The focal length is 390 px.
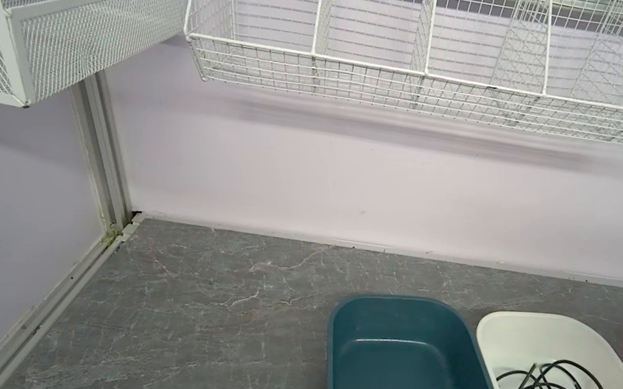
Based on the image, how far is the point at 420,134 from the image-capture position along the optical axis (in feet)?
1.897

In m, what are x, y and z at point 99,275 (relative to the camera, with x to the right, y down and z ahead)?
(-0.278, 0.103, 0.564)

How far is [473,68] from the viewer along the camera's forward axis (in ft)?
1.696

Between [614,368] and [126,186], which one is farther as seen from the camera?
[126,186]

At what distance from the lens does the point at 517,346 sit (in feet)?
1.518

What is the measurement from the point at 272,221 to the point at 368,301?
10.56 inches

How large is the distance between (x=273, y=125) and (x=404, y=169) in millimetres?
209

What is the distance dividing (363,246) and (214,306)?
0.263 metres

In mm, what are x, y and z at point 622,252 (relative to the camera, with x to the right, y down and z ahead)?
(531, 92, 611)

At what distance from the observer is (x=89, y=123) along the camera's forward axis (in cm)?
60.8

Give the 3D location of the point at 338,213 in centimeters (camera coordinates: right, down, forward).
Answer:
(4.9, 3.1, 65.7)

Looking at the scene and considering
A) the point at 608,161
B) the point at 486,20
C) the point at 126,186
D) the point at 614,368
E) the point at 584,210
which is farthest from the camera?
the point at 126,186

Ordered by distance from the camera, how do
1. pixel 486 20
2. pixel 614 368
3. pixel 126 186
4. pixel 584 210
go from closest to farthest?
pixel 614 368 → pixel 486 20 → pixel 584 210 → pixel 126 186

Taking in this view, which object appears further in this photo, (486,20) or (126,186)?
(126,186)

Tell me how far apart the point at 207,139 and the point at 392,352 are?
39.9cm

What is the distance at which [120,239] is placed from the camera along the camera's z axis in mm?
632

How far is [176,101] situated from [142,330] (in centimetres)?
30.1

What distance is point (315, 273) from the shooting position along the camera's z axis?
585 millimetres

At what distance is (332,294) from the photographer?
55.4cm

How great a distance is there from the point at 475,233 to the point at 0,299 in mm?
652

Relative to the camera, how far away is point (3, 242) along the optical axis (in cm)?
50.4

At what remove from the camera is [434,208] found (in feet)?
2.055

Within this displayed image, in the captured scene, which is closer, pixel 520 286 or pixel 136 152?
pixel 520 286
